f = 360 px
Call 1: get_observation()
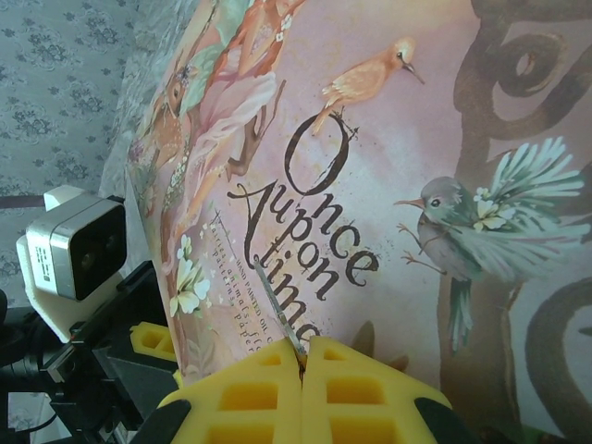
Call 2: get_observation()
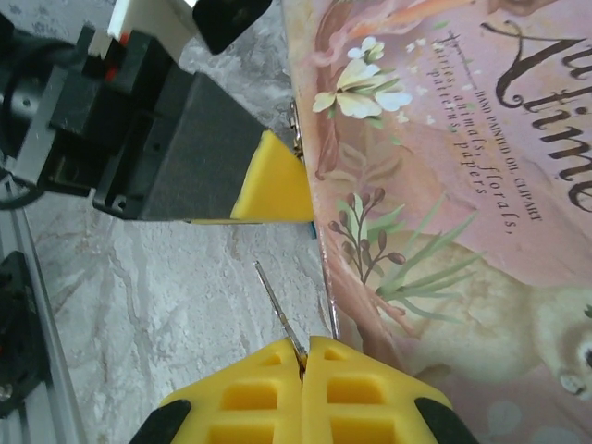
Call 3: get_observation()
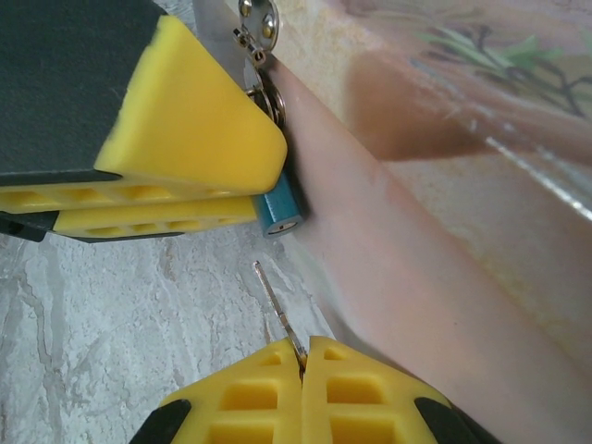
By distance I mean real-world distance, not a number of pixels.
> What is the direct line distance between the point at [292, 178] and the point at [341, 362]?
1.9 inches
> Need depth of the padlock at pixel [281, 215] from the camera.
3.5 inches
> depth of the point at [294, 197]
3.6 inches
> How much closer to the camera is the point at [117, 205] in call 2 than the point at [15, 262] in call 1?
17.3 inches
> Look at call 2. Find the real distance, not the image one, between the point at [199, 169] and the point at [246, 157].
0.7 inches
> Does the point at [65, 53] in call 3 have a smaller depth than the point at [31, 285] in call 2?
yes
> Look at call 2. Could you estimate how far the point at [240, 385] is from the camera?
2.8 inches
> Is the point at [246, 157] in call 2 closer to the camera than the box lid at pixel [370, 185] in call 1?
no
